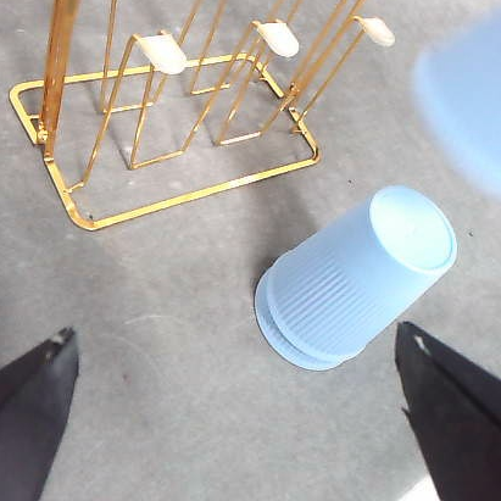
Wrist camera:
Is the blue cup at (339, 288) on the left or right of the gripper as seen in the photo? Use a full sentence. Horizontally, the blue cup at (339, 288) is offset from the gripper to the right.
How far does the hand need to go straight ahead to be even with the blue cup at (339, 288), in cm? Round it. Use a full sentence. Depth-wise, along the approach, the blue cup at (339, 288) lies in front of the fingers by 17 cm.
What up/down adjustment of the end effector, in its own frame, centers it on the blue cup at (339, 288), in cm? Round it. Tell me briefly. You'd move 8 cm down.
